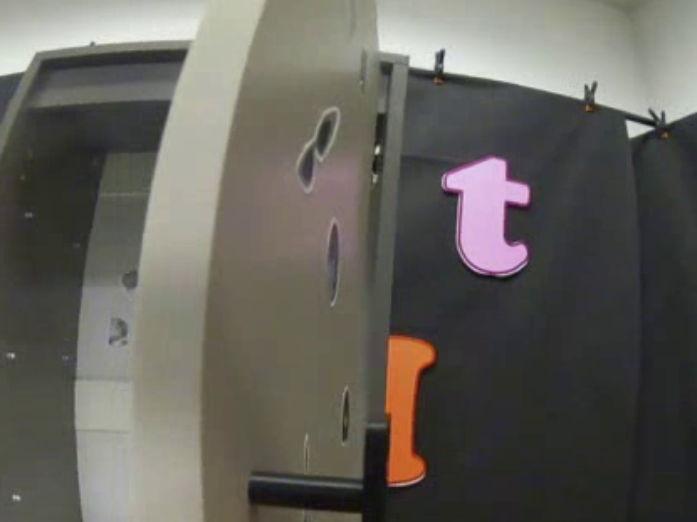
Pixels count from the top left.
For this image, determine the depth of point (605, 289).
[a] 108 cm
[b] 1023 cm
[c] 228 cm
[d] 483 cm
[a] 108 cm

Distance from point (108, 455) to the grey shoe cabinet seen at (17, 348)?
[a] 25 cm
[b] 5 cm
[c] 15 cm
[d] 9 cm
[a] 25 cm

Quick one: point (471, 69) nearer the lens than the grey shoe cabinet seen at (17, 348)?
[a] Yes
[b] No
[b] No

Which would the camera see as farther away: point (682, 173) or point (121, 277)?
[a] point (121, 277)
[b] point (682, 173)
[b] point (682, 173)

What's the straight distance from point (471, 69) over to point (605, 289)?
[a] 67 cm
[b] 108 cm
[a] 67 cm

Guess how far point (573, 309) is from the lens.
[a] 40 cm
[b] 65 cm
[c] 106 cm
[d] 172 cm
[c] 106 cm

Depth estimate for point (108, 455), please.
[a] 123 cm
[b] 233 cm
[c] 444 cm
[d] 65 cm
[d] 65 cm

